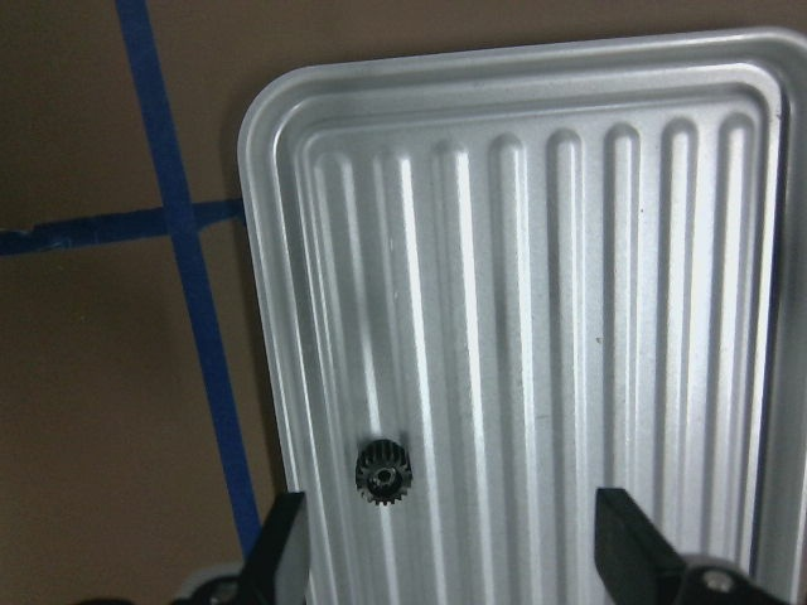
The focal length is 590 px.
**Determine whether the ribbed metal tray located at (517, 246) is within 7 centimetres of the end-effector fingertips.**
No.

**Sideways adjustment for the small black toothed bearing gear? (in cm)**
It comes to 2.1 centimetres to the left.

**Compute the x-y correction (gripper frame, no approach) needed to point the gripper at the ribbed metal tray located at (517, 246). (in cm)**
Go 2.8 centimetres to the right and 7.2 centimetres up.

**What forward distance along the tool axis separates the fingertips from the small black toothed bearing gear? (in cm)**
Approximately 6.0 centimetres.

